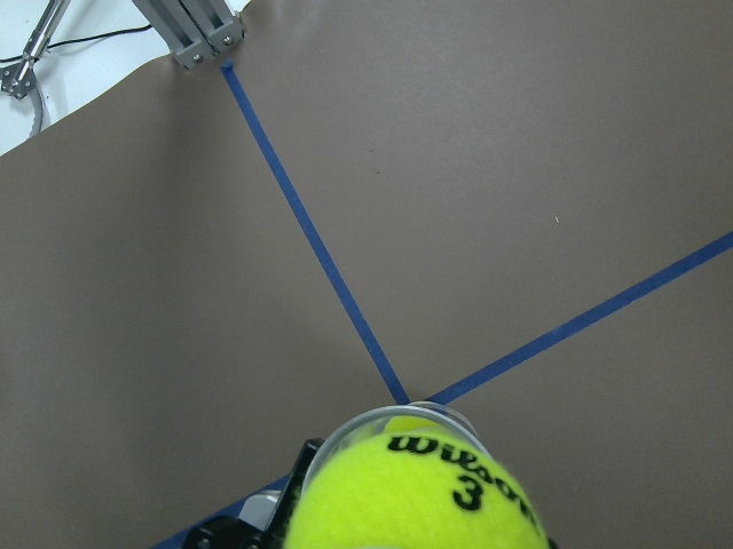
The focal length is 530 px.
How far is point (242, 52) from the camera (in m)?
0.49
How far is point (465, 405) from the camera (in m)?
0.39
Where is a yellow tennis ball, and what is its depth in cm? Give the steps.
Pixel: (418, 488)
Endpoints: (307, 487), (519, 487)
Size in the image = 519 − 307 = 212 px
Real size ≈ 5.2 cm
Depth = focal length × real size / size in the image = 530 × 5.2 / 212 = 13.0 cm
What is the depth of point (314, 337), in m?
0.42
